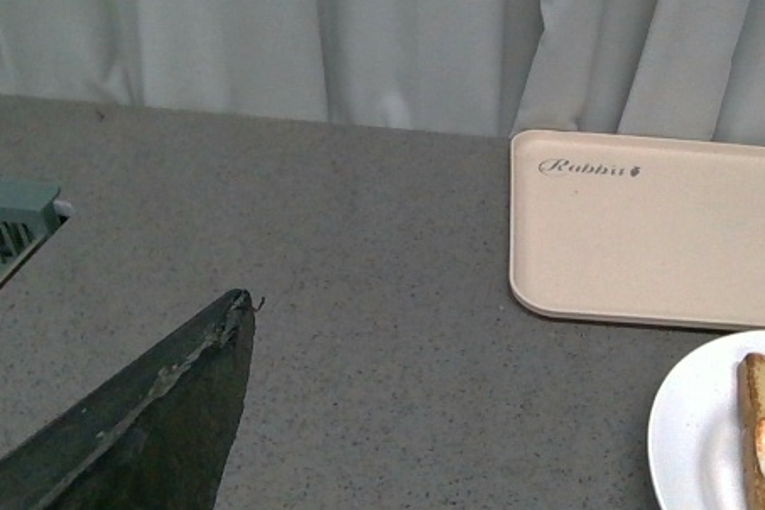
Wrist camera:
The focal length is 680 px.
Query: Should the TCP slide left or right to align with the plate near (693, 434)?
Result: right
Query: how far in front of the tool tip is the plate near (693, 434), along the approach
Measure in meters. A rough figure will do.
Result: 0.19
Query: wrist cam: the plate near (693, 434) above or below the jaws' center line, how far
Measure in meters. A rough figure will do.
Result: down: 0.25
